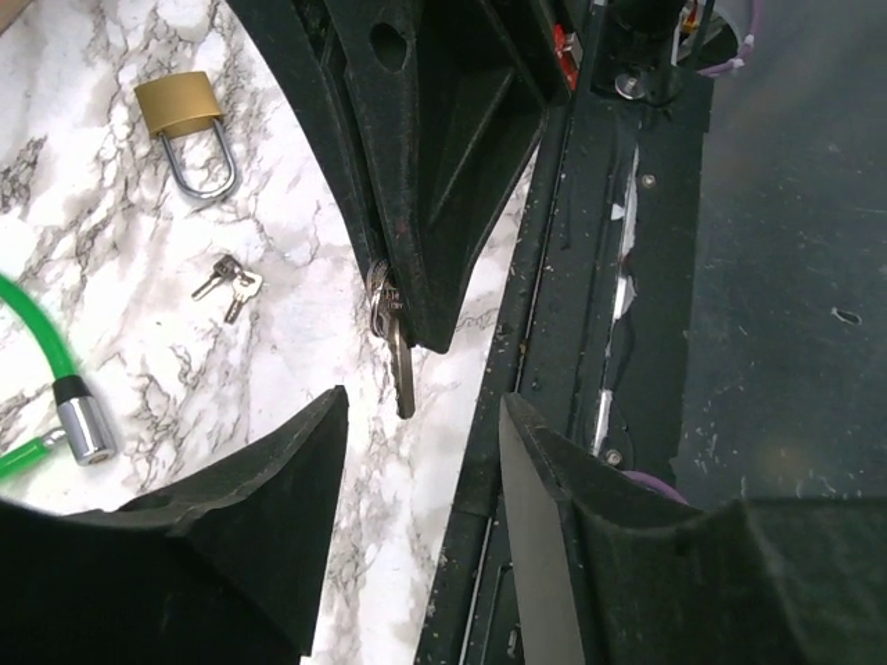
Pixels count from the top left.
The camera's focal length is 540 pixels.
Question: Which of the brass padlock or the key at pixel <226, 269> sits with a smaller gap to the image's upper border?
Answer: The brass padlock

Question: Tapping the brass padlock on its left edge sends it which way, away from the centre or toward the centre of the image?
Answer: Toward the centre

